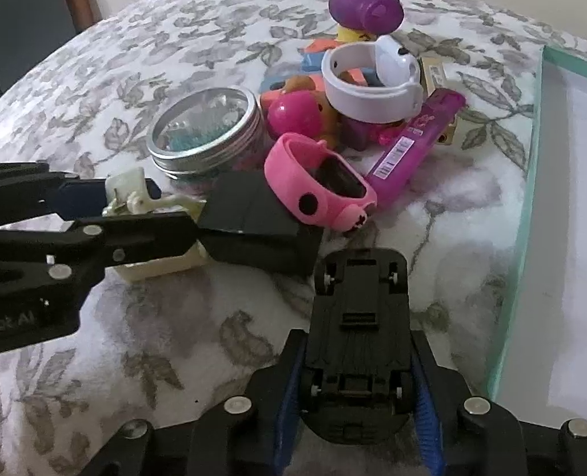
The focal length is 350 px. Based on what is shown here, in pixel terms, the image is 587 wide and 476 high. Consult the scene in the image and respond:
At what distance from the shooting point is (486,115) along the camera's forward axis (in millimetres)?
203

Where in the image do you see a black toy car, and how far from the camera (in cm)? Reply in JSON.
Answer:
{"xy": [358, 336], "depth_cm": 10.7}

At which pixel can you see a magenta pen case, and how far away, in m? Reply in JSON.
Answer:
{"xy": [412, 145], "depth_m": 0.166}

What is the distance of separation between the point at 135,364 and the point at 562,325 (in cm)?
19.4

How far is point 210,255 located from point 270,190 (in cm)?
4.0

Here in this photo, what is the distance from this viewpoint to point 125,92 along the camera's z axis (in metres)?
0.313

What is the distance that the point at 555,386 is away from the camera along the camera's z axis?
10.2cm

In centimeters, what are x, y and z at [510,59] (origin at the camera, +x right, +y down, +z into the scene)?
(18.8, -16.7, 24.4)

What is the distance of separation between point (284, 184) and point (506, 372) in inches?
4.56

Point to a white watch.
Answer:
(375,85)

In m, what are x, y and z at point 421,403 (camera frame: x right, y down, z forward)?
(0.033, 0.045, 0.083)

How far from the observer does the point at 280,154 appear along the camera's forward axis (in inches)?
5.64

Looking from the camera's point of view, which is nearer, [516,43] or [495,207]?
[495,207]

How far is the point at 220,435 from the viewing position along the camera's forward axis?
0.068m

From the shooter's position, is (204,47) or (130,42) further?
(130,42)

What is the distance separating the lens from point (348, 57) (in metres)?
0.189

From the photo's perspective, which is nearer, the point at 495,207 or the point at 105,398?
the point at 105,398

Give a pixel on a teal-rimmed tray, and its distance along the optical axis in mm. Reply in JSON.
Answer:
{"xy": [530, 213], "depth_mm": 120}

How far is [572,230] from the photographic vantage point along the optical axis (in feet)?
0.457

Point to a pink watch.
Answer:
(317, 182)

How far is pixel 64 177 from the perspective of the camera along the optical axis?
0.461 feet

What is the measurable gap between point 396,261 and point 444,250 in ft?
0.139
